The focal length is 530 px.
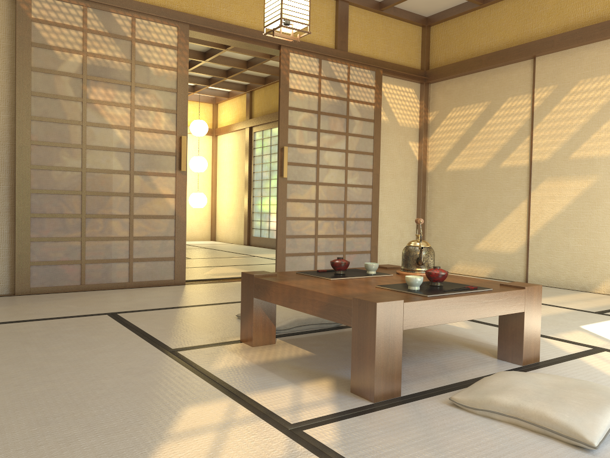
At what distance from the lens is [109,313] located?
10.8ft

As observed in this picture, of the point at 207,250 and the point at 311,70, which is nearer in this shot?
the point at 311,70

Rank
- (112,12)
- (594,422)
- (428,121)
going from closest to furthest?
(594,422) < (112,12) < (428,121)

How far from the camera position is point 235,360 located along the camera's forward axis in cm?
231

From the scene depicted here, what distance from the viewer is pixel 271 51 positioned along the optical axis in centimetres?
519

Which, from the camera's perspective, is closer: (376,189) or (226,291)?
(226,291)

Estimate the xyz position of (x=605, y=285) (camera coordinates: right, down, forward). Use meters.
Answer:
(2.64, 0.50, 4.64)

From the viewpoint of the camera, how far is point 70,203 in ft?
13.4

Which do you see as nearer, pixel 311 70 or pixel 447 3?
pixel 311 70

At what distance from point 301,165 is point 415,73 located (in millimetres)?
1998

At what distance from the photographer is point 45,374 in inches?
81.5

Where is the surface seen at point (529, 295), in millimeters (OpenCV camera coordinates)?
(993, 293, 2332)

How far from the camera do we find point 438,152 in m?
6.24

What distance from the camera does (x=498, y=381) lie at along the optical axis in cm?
184

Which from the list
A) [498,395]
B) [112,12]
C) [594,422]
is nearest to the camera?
[594,422]

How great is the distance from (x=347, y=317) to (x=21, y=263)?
299cm

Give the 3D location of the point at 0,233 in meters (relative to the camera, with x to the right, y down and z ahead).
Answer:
(-2.26, 0.03, 3.92)

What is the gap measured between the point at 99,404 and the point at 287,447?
70cm

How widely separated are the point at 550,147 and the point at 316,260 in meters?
2.53

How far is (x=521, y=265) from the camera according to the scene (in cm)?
535

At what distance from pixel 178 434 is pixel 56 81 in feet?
11.0

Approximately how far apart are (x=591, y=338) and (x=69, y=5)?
4.24 metres

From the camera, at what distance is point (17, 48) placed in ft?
12.6
